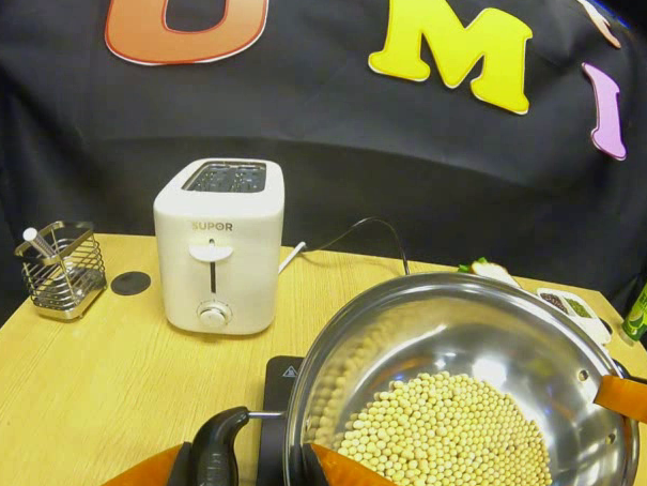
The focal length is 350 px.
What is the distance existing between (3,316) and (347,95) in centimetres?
76.6

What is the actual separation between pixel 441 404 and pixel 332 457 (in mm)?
121

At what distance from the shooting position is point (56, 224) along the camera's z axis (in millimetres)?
313

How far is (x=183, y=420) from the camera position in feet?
0.70

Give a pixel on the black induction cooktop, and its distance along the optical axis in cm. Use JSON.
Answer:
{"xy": [282, 379], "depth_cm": 23.8}

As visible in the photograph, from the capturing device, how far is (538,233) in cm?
67.1

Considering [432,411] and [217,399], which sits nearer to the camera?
[432,411]

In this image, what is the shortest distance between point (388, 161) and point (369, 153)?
1.45 inches

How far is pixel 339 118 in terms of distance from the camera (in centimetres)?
53.2

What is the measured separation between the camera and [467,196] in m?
0.63

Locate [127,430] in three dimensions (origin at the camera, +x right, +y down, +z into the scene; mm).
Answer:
(-145, 158, 189)

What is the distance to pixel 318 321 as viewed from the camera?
376 mm

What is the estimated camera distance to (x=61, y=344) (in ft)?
0.83

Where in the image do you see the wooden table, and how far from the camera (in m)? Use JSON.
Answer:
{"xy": [57, 415], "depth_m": 0.178}

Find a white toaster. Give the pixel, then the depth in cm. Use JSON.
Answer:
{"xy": [219, 244], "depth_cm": 27.0}

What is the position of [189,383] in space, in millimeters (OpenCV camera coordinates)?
(-112, 134, 251)

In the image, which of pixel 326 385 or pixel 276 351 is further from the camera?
pixel 276 351

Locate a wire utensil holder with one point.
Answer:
[62,267]

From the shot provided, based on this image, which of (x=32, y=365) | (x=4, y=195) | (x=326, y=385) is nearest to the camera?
(x=326, y=385)

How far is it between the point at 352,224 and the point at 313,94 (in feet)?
0.85

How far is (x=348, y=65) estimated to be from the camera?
49.6cm
